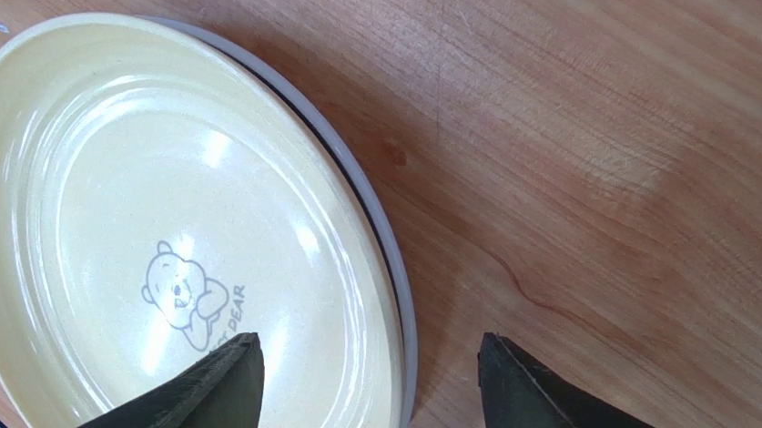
In this wrist-cam shot, is the cream-yellow plate at column 166, row 269 on the left or the right side of the fingers? -> left
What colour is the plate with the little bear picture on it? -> Pale cream yellow
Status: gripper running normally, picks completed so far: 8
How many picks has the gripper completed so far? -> 8 picks
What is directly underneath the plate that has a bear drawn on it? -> Another round, plate-like dish is directly underneath it.
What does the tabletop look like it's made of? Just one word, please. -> Wood
